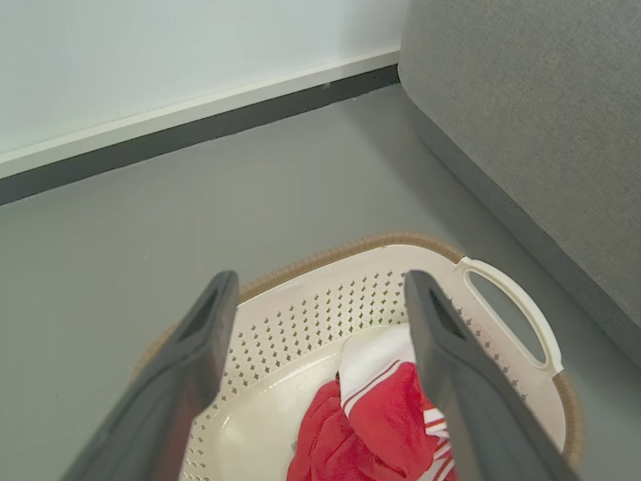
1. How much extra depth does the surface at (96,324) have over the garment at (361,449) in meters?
0.110 metres.
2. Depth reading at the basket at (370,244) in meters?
0.367 metres.
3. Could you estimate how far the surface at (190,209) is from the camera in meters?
0.561 metres.
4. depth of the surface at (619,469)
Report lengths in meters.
0.401 metres.
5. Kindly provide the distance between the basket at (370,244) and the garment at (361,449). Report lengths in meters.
0.180 metres.
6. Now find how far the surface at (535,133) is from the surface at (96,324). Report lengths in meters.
0.502 metres.
